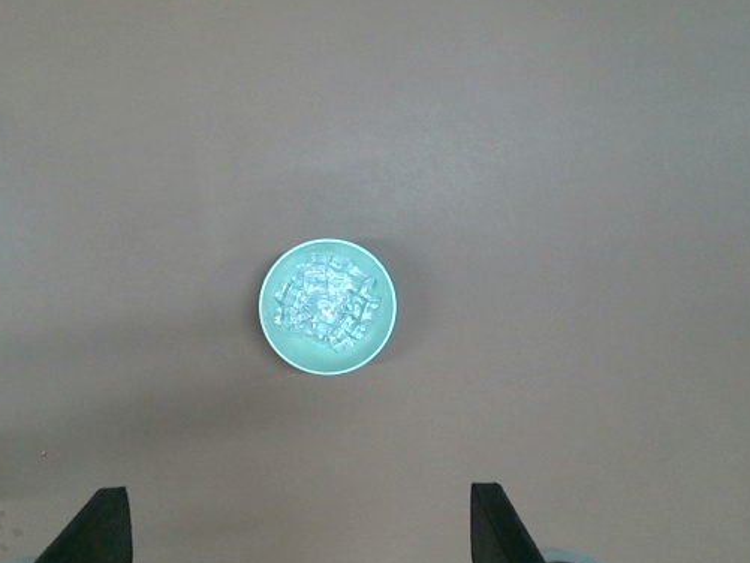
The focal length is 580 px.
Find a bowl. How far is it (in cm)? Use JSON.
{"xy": [373, 343], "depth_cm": 59.0}
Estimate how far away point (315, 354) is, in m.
0.597
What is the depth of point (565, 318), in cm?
62.8
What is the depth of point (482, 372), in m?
0.631
